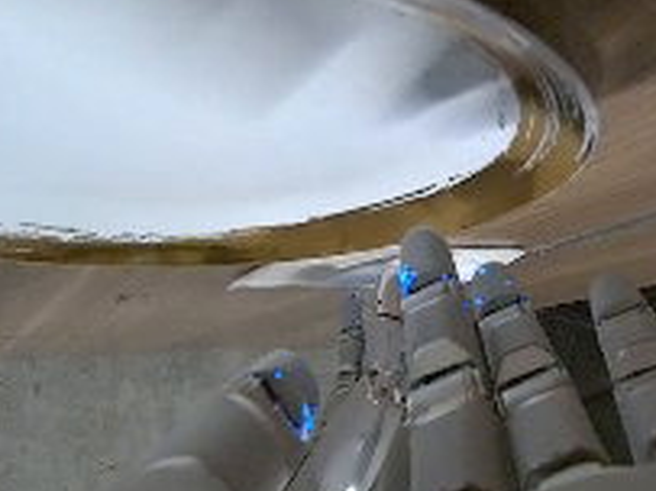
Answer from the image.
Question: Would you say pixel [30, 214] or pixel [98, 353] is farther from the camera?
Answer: pixel [98, 353]

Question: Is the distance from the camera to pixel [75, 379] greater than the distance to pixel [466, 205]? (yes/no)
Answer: Yes.

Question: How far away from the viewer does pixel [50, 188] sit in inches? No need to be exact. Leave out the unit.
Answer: 11

